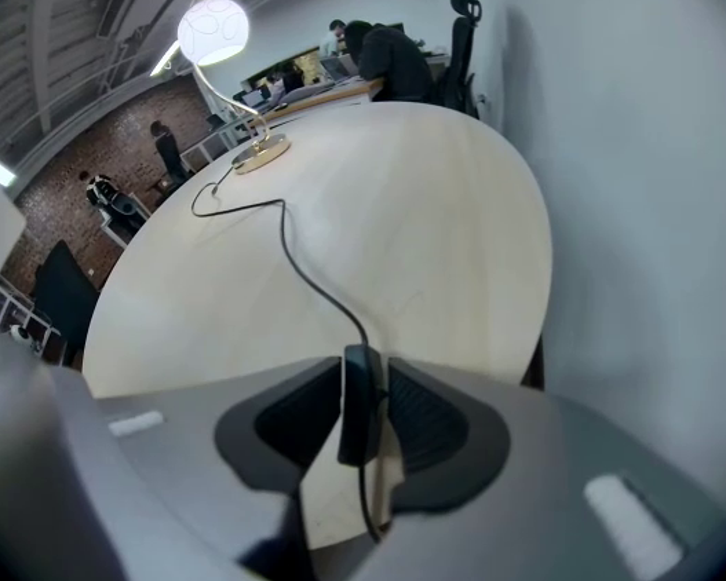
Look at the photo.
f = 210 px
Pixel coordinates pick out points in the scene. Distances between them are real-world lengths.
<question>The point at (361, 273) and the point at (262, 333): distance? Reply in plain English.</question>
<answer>Between the point at (361, 273) and the point at (262, 333), the distance is 3.7 inches.</answer>
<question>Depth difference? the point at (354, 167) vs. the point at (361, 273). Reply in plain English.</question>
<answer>The depth of the point at (354, 167) exceeds that of the point at (361, 273) by 3.8 inches.</answer>
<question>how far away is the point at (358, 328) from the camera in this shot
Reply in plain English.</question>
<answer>Looking through the camera, the point at (358, 328) is about 5.4 inches away.</answer>
